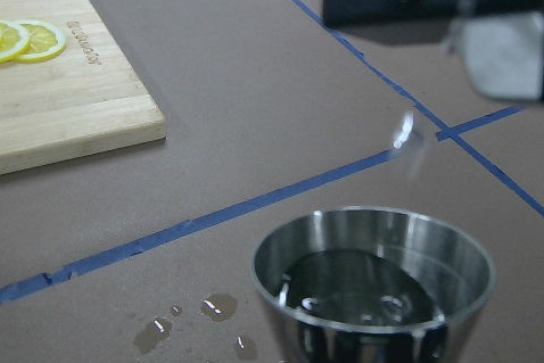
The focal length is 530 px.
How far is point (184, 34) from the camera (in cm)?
52.1
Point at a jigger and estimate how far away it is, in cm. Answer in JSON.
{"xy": [374, 293], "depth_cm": 15.9}
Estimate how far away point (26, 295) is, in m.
0.29
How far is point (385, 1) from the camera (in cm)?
9.4
